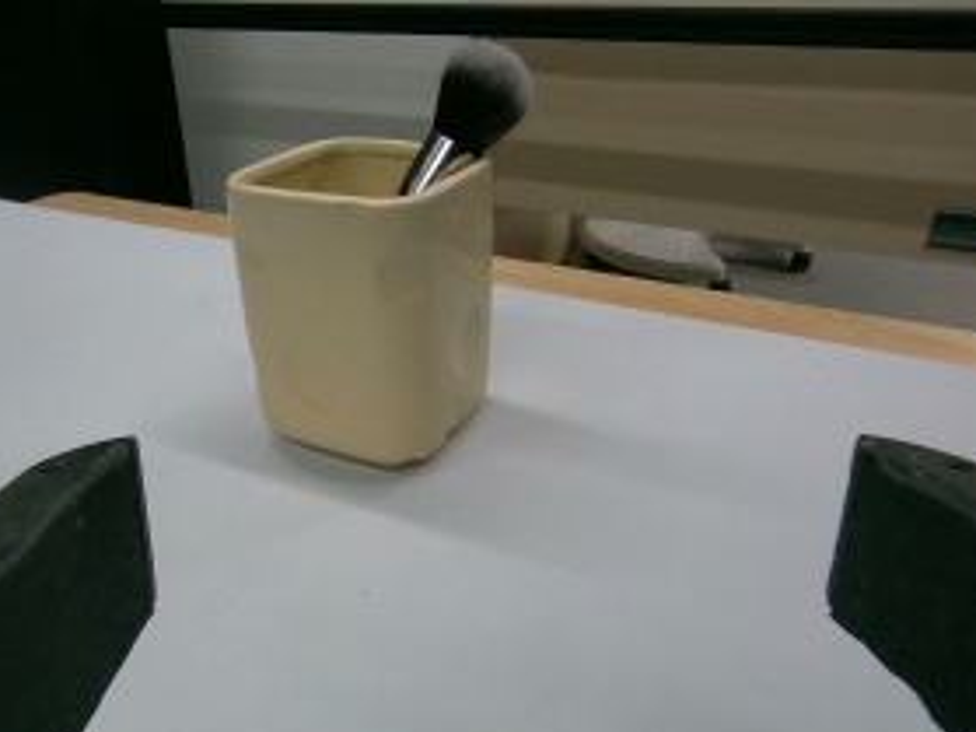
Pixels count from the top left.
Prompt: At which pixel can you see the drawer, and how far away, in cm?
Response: Not in frame

Prompt: the cream square cup broader than 5.3 centimeters
Write 1 for yes and 0 for no.
Response: 1

Prompt: Give the pixel coordinates of a makeup brush.
Response: column 467, row 106

